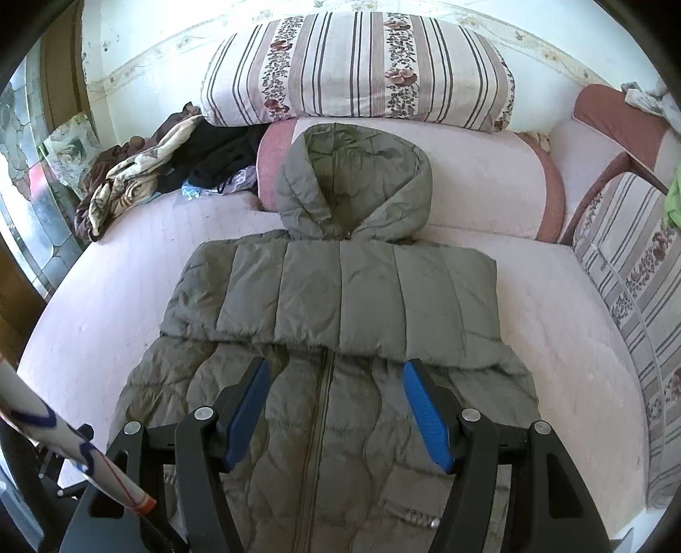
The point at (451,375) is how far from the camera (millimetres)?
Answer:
279 millimetres
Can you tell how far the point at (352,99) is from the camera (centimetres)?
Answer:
45.9 centimetres
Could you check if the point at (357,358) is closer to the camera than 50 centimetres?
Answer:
Yes
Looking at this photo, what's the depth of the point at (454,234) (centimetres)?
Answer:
52.3 centimetres
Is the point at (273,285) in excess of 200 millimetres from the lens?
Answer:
Yes
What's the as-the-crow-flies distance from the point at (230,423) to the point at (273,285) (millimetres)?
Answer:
248 millimetres
